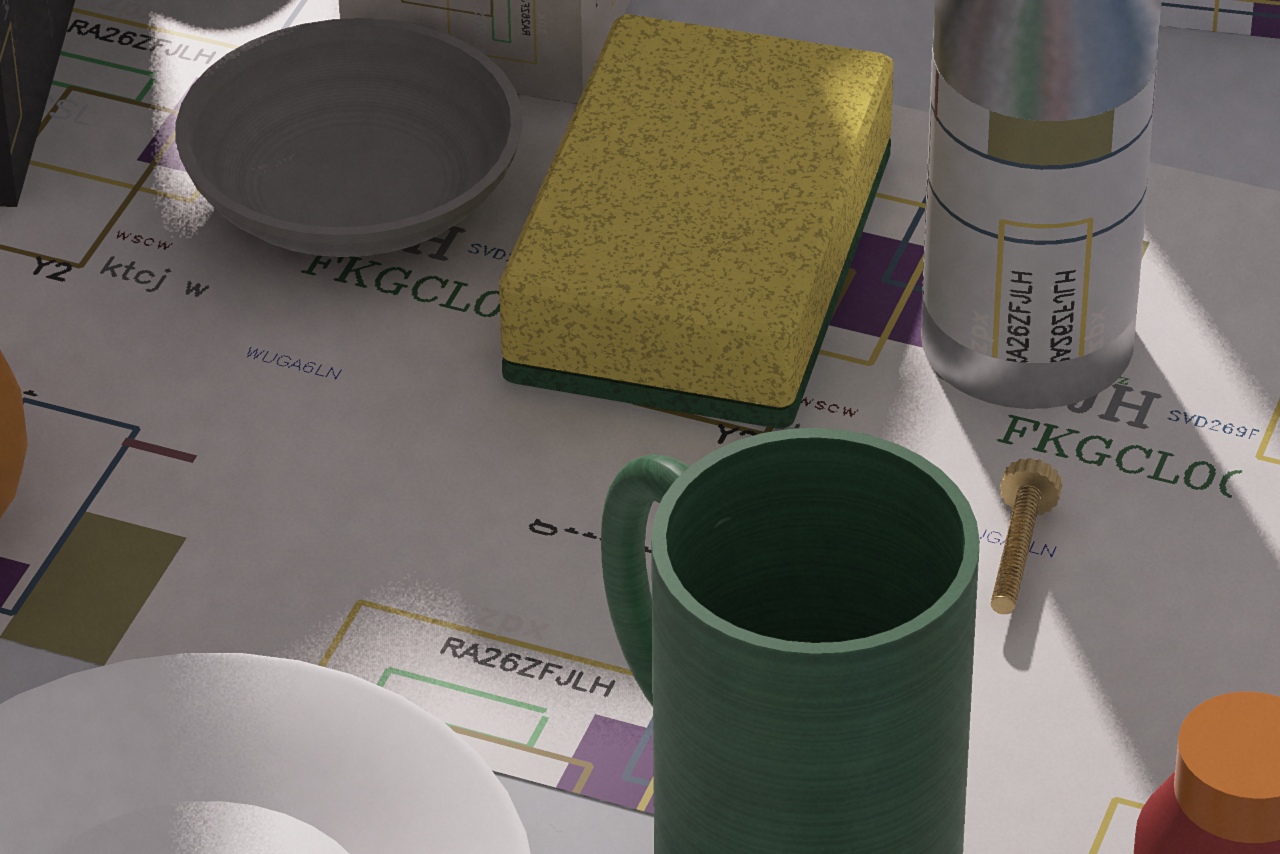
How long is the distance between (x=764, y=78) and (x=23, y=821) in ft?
0.95

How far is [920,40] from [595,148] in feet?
0.41

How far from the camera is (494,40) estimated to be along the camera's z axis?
127.5cm

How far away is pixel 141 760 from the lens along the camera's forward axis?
109.3 cm

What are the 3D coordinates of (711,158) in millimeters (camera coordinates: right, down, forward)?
(18, -67, 1214)

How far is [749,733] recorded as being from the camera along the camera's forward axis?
3.256ft

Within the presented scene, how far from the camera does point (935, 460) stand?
117.9 centimetres

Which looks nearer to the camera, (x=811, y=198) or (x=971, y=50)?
(x=971, y=50)

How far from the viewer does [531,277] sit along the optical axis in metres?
1.18

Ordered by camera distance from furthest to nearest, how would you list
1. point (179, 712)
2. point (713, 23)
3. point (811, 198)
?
1. point (713, 23)
2. point (811, 198)
3. point (179, 712)

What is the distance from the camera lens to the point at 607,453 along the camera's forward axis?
1.18 m

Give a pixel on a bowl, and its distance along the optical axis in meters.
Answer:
[349,135], 1.268 meters

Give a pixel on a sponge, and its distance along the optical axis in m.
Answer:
[698,221], 1.196 m

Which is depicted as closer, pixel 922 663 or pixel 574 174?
pixel 922 663

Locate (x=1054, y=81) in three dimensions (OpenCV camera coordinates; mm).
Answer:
(96, -80, 1124)

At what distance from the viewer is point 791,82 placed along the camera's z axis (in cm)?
123.7

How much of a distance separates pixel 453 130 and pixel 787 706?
31.9 centimetres

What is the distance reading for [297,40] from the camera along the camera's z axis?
126.9 centimetres

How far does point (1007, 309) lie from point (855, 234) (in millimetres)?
73
